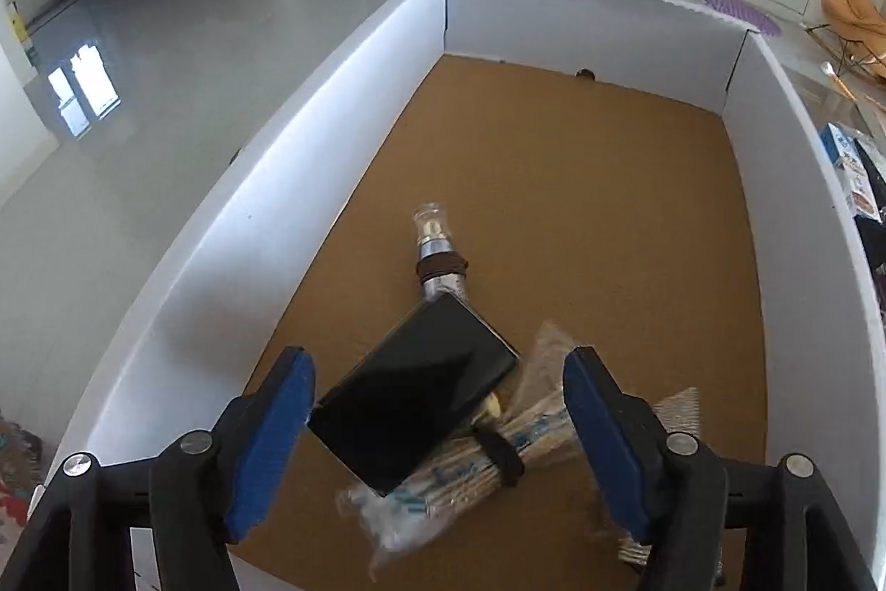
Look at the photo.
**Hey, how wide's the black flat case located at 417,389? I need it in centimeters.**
3.9 cm

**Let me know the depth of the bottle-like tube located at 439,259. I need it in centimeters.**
24.7 cm

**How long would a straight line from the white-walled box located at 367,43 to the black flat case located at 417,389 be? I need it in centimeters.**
21.9 cm

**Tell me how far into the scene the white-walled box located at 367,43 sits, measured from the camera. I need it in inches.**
10.4 in

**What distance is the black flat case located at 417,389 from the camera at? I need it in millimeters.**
142 mm

